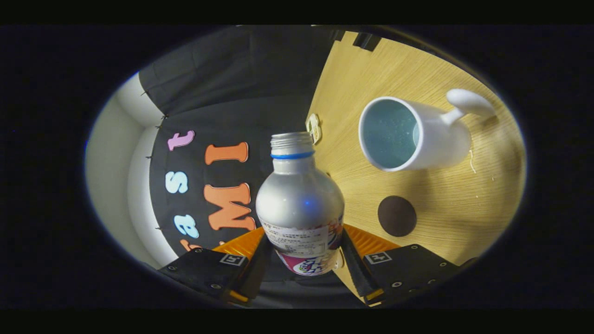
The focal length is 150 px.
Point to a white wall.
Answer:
(111, 158)

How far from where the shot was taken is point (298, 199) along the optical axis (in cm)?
8.4

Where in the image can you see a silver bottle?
[300,204]

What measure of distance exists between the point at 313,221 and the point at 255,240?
5.2 cm

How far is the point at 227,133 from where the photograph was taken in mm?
643

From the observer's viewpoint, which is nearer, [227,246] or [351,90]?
[227,246]

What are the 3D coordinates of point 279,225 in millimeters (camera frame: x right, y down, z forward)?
(-12, 35, 85)

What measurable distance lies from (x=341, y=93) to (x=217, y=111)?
646 millimetres

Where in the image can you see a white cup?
(413,134)

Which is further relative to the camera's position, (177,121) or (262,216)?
(177,121)

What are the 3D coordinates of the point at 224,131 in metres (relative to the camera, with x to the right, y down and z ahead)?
(-0.361, -0.232, 0.641)

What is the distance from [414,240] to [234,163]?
2.260ft

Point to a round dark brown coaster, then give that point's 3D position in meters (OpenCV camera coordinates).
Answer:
(397,216), at (0.126, 0.064, 0.161)

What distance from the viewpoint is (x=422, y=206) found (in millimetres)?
120

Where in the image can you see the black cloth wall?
(231,93)

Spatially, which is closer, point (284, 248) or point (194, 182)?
point (284, 248)

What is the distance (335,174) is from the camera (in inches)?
13.78

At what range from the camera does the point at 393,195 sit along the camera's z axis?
0.168 metres

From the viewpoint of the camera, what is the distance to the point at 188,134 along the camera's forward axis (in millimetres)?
613

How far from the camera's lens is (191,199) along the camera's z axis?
600mm

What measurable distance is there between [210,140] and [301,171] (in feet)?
2.336

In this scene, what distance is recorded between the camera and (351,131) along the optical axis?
0.834 feet

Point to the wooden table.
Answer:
(460, 204)
